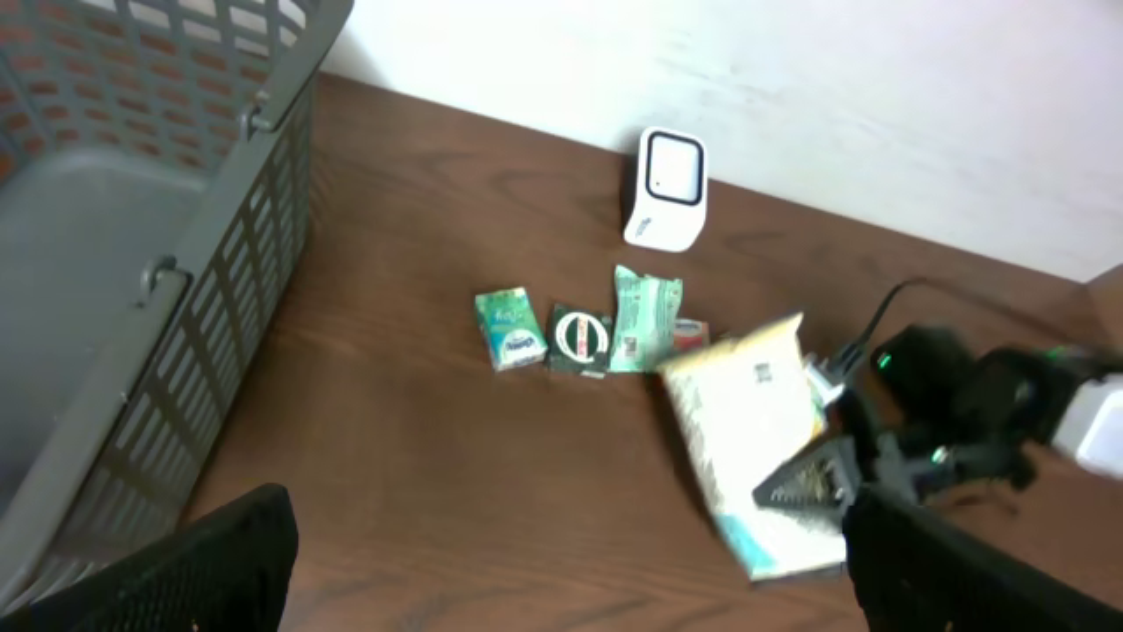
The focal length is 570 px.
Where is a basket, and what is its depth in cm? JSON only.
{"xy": [158, 95], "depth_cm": 47.4}
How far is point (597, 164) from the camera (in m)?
0.73
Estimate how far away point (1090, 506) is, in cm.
70.6
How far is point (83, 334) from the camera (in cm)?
46.1
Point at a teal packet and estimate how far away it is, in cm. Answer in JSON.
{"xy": [504, 313], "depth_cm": 55.7}
